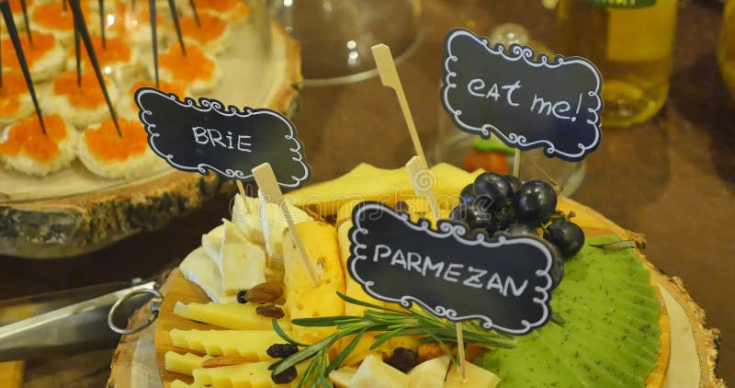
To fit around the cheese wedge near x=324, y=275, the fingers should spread 0.028 metres.
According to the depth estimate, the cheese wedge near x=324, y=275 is 0.573 metres from the camera.
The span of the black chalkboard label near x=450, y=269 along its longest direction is 0.083 metres.
